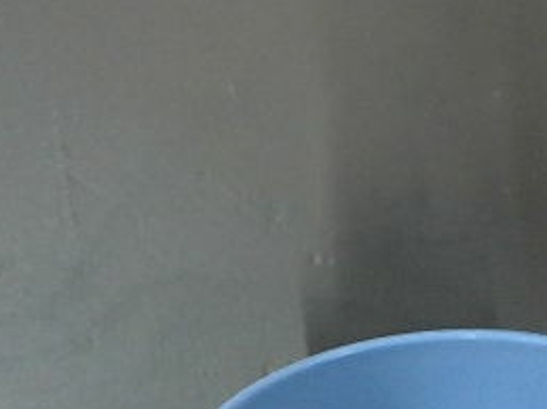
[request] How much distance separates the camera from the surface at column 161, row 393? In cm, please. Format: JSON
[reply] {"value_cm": 20.3}
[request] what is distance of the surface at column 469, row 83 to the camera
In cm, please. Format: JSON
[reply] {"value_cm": 18.7}
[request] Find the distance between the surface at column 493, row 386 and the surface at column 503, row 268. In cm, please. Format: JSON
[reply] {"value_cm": 2.3}
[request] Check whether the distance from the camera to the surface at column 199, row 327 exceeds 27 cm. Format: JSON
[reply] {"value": false}
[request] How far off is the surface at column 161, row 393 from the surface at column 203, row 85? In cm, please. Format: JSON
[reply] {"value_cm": 6.3}
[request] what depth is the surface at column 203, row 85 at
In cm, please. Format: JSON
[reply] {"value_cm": 19.2}
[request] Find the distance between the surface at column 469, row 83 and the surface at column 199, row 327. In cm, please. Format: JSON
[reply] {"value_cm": 7.2}
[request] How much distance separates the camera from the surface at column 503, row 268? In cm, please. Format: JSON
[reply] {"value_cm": 19.2}
